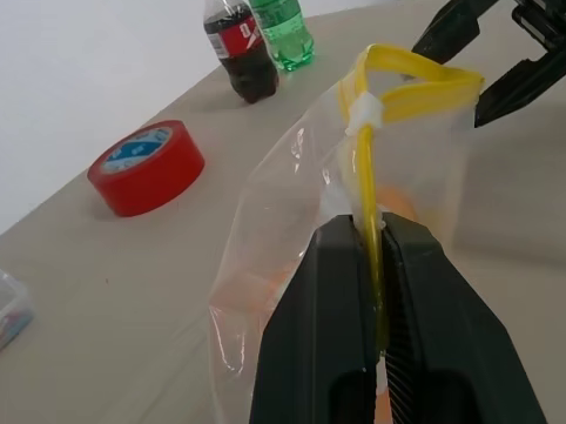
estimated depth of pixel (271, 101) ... 22.8 inches.
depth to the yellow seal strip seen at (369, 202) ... 3.5 inches.
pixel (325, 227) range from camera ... 3.3 inches.
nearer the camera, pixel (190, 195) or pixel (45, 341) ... Pixel (45, 341).
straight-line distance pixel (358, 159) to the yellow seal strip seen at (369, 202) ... 0.4 inches.
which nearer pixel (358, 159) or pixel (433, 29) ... Pixel (358, 159).
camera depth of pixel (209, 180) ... 19.1 inches.
